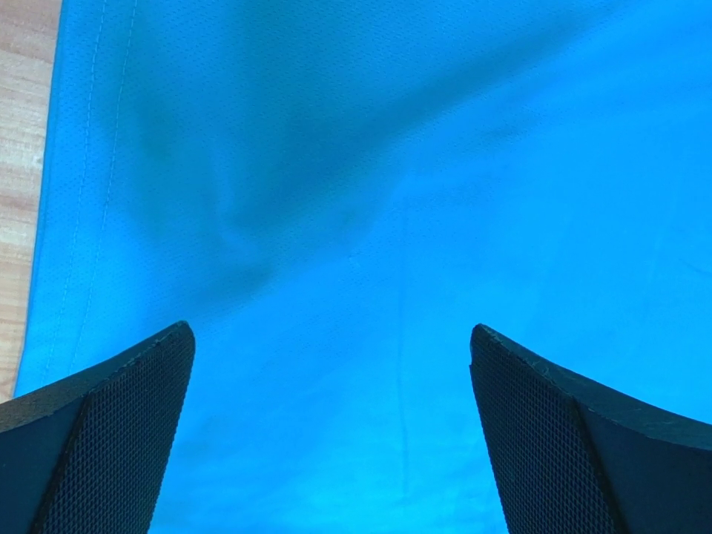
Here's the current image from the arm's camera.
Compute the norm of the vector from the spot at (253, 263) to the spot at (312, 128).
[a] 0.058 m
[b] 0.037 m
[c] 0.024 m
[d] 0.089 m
a
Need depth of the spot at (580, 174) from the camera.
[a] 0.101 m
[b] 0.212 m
b
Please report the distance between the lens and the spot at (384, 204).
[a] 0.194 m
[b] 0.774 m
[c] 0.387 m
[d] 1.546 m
a
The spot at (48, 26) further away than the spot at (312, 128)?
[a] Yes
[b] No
b
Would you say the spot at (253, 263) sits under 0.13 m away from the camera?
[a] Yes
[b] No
b
